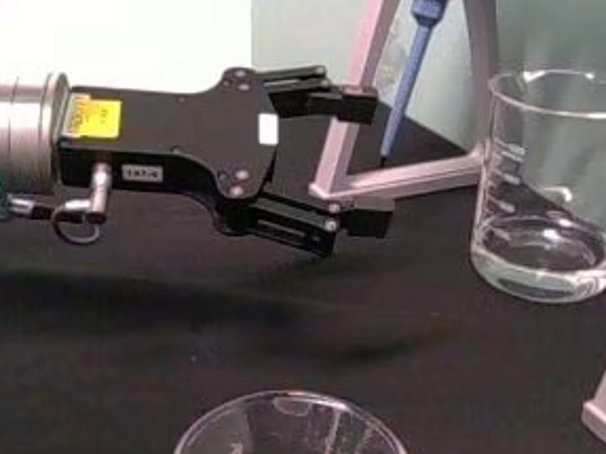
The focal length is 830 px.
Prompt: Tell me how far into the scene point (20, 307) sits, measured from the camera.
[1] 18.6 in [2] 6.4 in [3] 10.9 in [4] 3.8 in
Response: 1

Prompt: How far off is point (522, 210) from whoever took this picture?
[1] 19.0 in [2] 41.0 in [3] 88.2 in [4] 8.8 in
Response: 1

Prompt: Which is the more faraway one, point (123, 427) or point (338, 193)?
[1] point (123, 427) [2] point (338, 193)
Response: 2

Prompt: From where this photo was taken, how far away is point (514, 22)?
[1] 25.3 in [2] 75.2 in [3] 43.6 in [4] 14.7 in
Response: 1

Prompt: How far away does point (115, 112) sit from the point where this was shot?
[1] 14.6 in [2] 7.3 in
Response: 1

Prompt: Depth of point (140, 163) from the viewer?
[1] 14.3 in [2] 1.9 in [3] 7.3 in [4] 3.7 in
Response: 1

